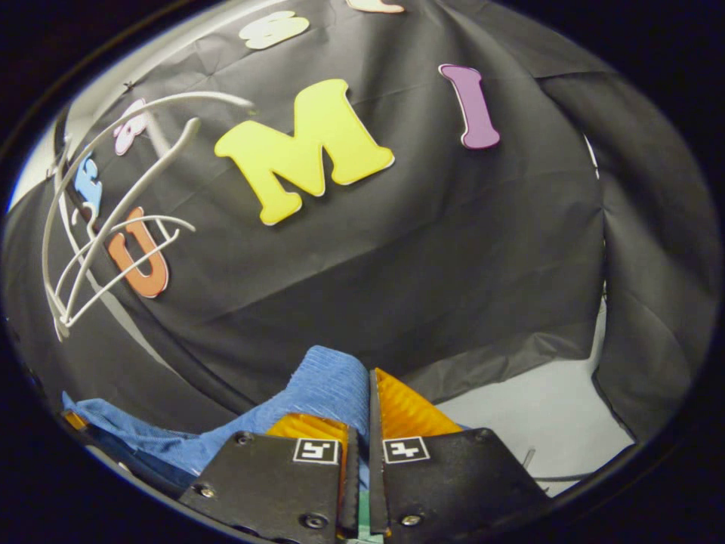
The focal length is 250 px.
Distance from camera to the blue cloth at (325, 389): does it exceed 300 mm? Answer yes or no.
No

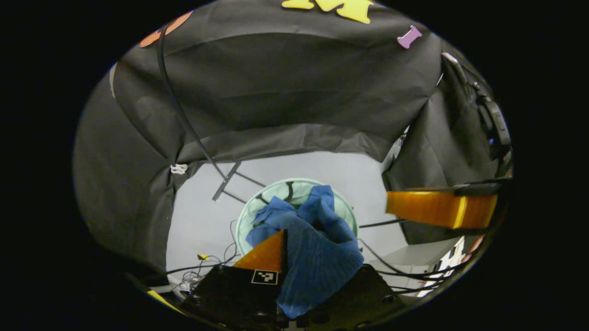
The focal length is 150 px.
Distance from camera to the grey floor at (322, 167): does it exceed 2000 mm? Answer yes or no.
No

